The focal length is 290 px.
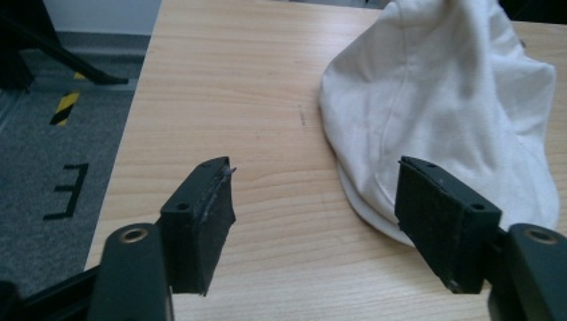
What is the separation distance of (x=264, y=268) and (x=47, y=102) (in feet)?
4.14

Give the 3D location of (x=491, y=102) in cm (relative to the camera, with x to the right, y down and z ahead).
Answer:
(11.9, -3.3, 16.5)

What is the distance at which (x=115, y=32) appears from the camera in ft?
4.40

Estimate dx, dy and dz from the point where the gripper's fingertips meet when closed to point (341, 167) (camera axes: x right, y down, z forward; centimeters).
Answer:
(3.6, -0.2, 11.4)

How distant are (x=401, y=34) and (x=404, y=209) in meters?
0.19

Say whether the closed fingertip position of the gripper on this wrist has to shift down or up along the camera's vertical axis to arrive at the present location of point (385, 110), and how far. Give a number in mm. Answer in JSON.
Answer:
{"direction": "up", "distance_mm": 47}

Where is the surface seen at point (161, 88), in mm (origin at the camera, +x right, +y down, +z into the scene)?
(-115, -67, 271)

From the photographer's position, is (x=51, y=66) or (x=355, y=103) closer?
(x=355, y=103)

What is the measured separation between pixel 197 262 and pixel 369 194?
0.14 m

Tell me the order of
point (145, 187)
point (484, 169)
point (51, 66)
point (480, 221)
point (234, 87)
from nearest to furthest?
point (480, 221)
point (484, 169)
point (145, 187)
point (234, 87)
point (51, 66)

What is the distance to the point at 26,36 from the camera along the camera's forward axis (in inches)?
37.06

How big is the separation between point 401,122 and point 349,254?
0.339ft

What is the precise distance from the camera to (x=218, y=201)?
0.08 metres

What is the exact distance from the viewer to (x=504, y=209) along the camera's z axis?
0.531ft

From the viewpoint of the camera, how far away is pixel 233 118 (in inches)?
10.12

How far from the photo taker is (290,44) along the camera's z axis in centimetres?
36.5

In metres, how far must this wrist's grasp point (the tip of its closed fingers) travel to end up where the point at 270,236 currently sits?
0.09

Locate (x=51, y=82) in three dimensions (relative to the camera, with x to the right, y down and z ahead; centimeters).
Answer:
(-91.4, -30.9, 113.2)

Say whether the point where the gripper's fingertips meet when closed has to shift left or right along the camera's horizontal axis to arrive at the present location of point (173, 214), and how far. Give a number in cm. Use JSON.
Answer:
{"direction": "left", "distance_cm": 3.5}

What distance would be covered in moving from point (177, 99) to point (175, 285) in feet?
0.73

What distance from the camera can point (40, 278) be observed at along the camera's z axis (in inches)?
26.74

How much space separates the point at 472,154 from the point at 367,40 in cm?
13.2

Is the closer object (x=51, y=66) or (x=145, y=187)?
(x=145, y=187)

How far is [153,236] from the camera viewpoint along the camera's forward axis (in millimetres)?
65

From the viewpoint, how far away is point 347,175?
0.22 meters

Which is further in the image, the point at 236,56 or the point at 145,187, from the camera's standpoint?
the point at 236,56

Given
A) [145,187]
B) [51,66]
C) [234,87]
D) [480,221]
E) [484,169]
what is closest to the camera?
[480,221]
